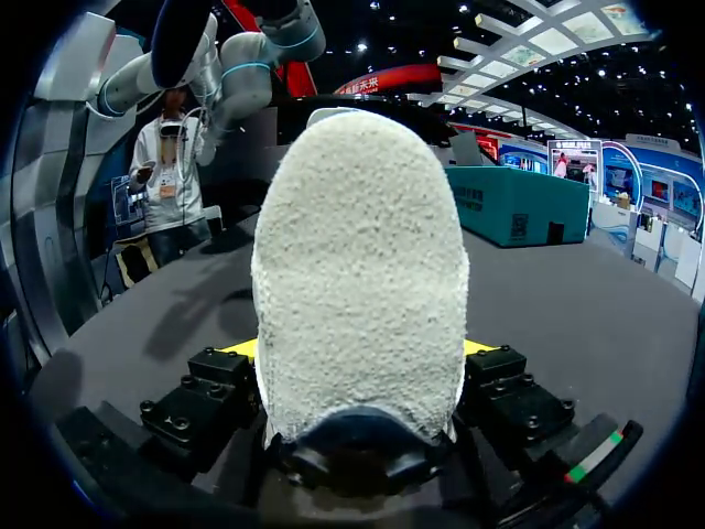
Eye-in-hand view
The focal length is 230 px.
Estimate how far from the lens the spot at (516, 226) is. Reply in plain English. The spot at (516, 226) sits about 33.9cm away.
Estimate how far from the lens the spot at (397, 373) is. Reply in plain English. The spot at (397, 373) sits about 5.5cm away.
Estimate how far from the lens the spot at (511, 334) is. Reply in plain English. The spot at (511, 334) sits about 15.2cm away.
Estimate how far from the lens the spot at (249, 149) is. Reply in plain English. The spot at (249, 149) sits about 228.2cm away.
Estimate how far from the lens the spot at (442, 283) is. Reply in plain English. The spot at (442, 283) sits about 5.9cm away.
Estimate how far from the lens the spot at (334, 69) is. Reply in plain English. The spot at (334, 69) sits about 380.7cm away.
